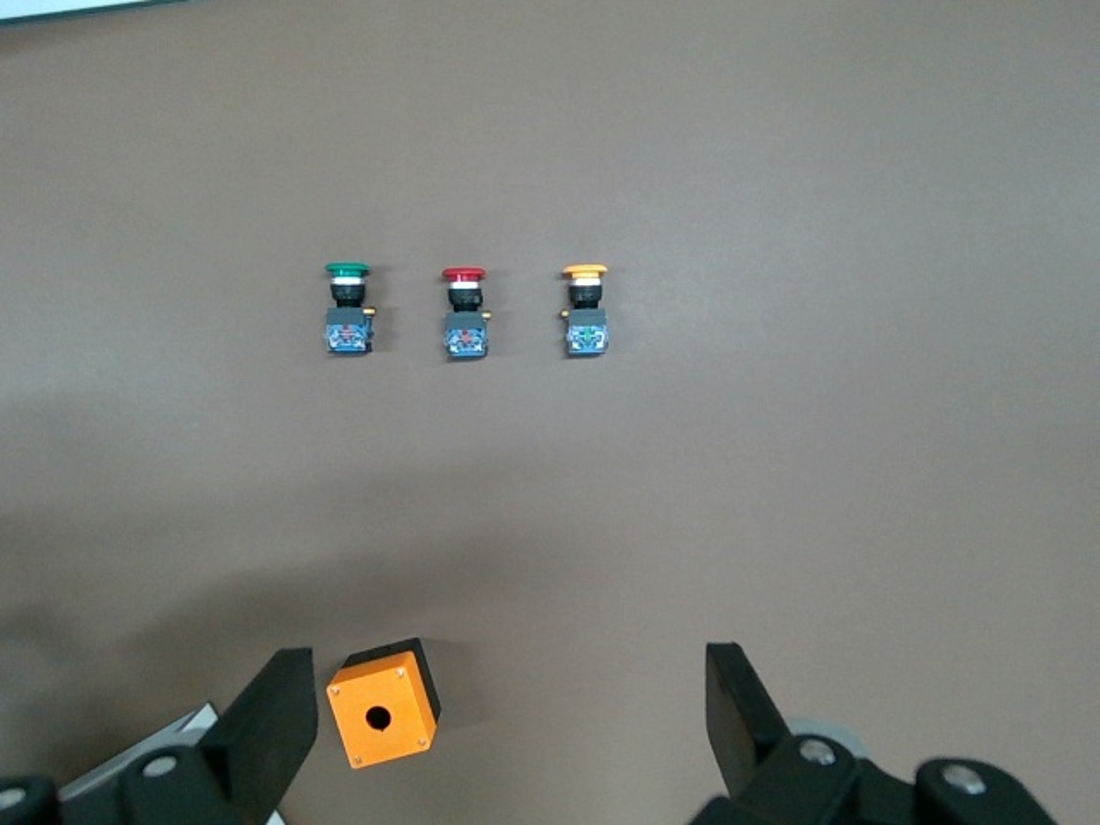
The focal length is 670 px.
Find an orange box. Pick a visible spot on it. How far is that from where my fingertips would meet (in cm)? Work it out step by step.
Where the fingertips would meet: at (510, 657), depth ~ 16.4 cm
Orange box: at (384, 700), depth ~ 57.6 cm
Ahead = object depth - fingertip depth = 57.6 - 16.4 = 41.2 cm
Right of the fingertips ~ -13.7 cm
Down from the fingertips ~ 18.9 cm
Straight-line distance = sqrt(ahead**2 + right**2 + down**2) = sqrt(41.2**2 + (-13.7)**2 + 18.9**2) = 47.4 cm
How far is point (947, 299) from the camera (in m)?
0.603
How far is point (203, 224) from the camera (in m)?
0.602
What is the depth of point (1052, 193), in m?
0.594
